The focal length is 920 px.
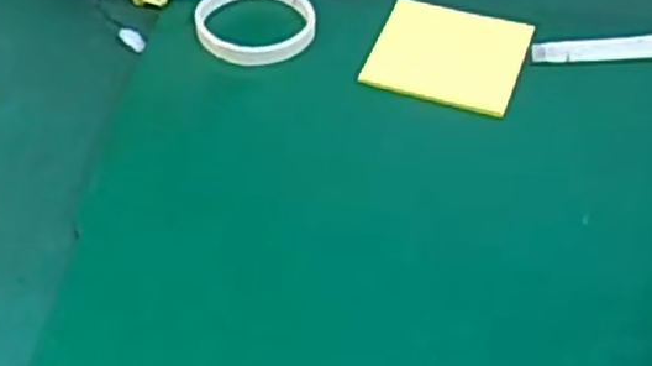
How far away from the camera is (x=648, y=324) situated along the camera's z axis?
53.1 cm

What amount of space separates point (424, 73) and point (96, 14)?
10.19 inches

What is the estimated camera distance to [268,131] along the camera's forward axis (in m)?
0.635

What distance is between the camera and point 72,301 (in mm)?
539

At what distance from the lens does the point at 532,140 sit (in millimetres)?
641

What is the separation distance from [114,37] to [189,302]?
25.9cm

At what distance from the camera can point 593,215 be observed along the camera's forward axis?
0.595 m

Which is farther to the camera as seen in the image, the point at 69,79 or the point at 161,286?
the point at 69,79

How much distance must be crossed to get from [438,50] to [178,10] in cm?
20.6

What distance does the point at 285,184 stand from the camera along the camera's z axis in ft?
1.974

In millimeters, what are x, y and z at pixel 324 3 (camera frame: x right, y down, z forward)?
(-2, -142, 738)

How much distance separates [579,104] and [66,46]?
386mm

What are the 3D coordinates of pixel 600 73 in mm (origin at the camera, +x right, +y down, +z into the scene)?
(203, -80, 690)

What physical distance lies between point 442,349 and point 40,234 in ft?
0.853

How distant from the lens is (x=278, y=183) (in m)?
0.601

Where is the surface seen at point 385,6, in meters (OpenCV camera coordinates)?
(0.047, -0.138, 0.736)

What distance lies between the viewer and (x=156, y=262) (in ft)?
1.824

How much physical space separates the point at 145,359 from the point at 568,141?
0.329 m

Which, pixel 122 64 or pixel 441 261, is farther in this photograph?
pixel 122 64

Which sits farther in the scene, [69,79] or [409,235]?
[69,79]

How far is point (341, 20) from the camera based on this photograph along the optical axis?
2.369 feet
